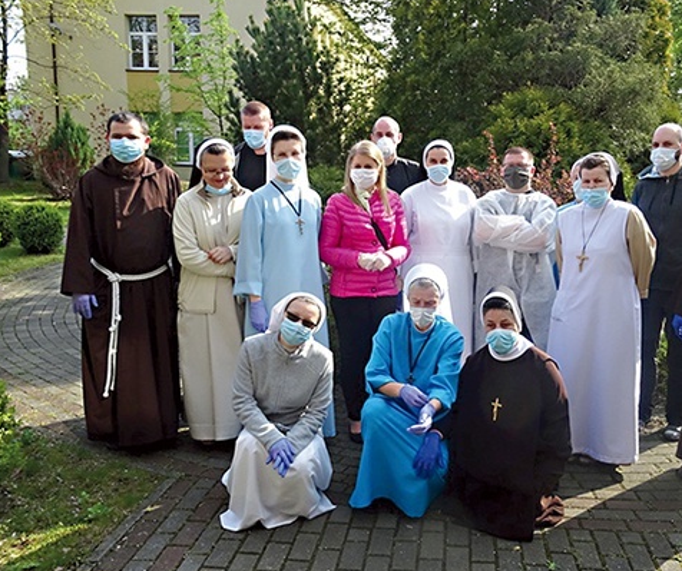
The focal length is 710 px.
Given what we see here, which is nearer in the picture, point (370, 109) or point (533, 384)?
point (533, 384)

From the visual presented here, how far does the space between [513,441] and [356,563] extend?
113 cm

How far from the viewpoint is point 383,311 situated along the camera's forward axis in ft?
17.1

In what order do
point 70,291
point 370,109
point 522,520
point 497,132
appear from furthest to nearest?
point 370,109
point 497,132
point 70,291
point 522,520

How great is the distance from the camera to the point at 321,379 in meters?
4.44

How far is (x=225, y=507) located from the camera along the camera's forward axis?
4.39 m

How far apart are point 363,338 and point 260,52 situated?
21.1 feet

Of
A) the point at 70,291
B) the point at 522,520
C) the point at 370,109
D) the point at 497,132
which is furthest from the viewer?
the point at 370,109

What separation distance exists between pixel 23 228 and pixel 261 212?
33.2ft

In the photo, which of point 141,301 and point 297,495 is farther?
point 141,301

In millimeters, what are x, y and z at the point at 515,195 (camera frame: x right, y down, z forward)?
(1297, -672, 5223)

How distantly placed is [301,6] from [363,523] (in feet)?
28.5

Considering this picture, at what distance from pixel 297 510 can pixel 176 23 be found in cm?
2155

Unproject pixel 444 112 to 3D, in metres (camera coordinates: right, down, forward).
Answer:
(1.65, -2.75, 11.16)

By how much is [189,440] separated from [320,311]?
1.91 m

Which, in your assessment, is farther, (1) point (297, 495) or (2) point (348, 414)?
(2) point (348, 414)

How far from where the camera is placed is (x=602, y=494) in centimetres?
453

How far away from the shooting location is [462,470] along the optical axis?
4316 mm

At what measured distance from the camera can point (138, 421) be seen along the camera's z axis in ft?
17.0

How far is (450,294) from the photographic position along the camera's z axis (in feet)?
17.3

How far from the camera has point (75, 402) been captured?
6.35m

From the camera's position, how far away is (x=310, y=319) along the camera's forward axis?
13.9 ft

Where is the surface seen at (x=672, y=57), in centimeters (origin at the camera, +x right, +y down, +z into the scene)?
(802, -551, 1685)
